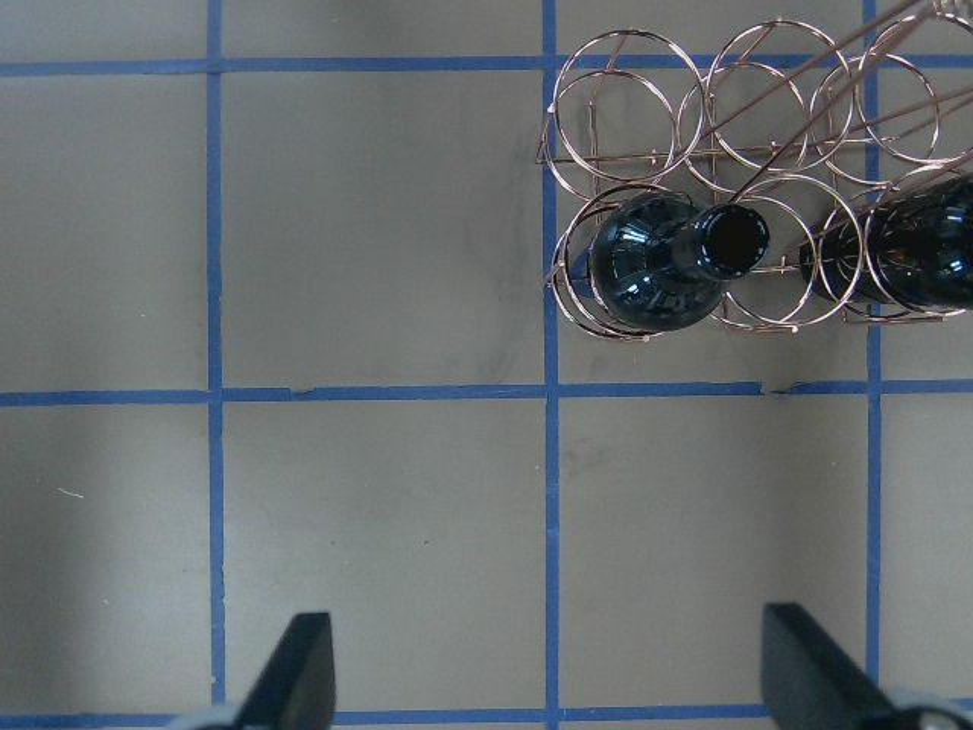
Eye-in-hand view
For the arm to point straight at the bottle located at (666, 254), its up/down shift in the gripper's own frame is 9.3 centimeters up.
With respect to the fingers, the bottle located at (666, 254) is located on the right.
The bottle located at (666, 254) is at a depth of 31.4 centimeters.
